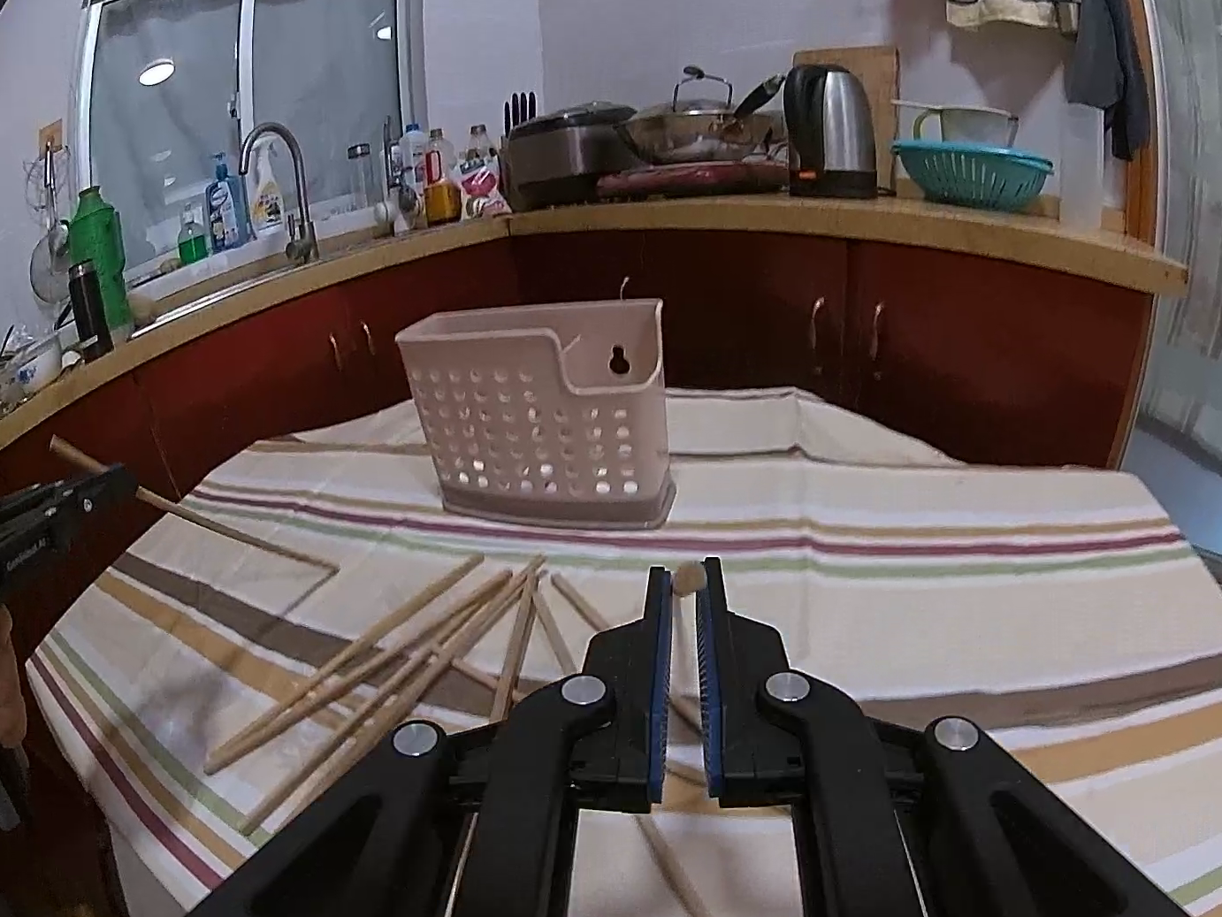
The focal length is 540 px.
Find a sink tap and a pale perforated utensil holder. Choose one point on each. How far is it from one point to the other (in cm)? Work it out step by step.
Sink tap: at (301, 250), depth: about 99.5 cm
Pale perforated utensil holder: at (542, 406), depth: about 33.6 cm
Offset across the image: about 92.5 cm
Depth offset = 99.5 - 33.6 = 65.9 cm
Distance = sqrt(offset across the image^2 + depth offset^2) = sqrt(92.5^2 + 65.9^2) = 113.6 cm
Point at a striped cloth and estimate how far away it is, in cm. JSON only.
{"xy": [1042, 605], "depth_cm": 26.8}
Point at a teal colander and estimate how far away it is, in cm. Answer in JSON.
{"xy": [950, 170], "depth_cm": 71.7}
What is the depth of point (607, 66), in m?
1.331
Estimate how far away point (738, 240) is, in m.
0.704
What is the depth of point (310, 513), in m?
0.410
